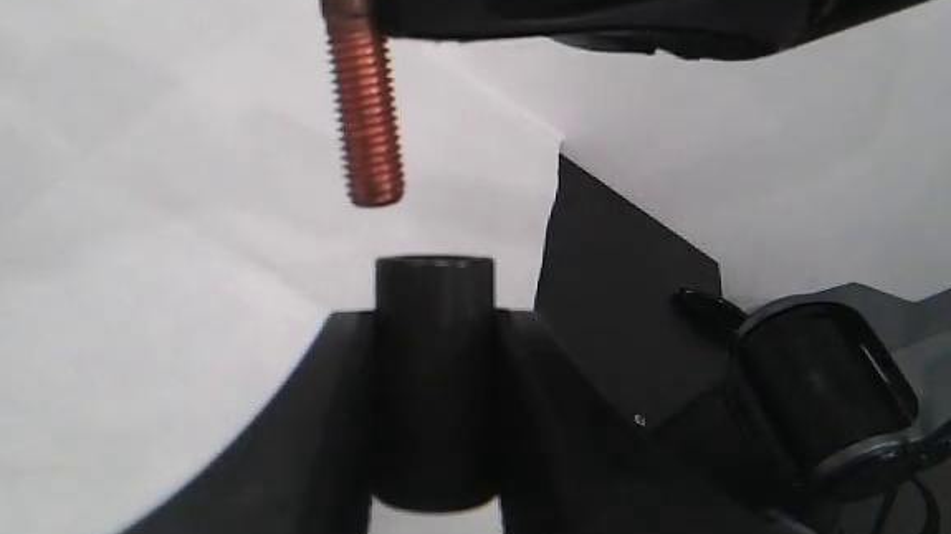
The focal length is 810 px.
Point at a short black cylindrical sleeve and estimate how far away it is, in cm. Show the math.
Location: (432, 354)
Opposite edges: (435, 257), (435, 511)
Size in the image = 511 − 257 = 254 px
Physical size ≈ 3.2 cm
Depth = focal length × physical size ÷ size in the image = 810 × 3.2 ÷ 254 = 10.2 cm
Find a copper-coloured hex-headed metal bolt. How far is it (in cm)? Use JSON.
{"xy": [356, 38], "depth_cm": 13.9}
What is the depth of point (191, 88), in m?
0.540
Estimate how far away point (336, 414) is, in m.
0.086
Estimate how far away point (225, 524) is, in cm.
6.6
